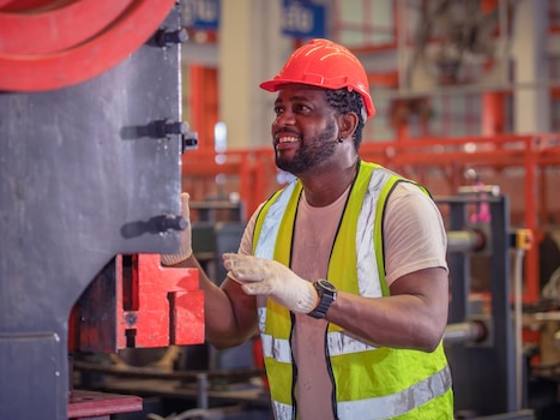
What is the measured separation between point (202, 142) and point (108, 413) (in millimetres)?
24579

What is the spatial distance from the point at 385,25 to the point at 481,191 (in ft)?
81.8

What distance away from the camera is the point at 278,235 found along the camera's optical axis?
283 centimetres

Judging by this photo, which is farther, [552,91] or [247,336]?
[552,91]

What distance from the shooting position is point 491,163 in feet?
36.0

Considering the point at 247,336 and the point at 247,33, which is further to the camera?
the point at 247,33

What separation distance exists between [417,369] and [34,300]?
1.22 meters

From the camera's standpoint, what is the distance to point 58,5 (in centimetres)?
163

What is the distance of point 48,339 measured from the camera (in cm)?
163

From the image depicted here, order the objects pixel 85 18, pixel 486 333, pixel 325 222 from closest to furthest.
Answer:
pixel 85 18 < pixel 325 222 < pixel 486 333

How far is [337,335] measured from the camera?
102 inches

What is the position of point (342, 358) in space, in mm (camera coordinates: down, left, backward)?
(341, -143, -2583)

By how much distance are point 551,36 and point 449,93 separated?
674 cm

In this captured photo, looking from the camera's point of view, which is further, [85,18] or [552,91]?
[552,91]

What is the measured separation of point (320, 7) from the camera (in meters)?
16.0

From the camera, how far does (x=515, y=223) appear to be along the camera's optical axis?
1333cm

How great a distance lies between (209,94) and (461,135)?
7797mm

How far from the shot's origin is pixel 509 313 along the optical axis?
5.69m

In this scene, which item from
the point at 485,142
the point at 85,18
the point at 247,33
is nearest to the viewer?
the point at 85,18

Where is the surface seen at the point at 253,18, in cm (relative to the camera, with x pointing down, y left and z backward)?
(-241, 33, -1415)

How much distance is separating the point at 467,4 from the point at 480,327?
10658mm

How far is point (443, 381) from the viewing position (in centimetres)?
267

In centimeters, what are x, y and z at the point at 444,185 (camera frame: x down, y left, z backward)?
(-32, -215, -1473)
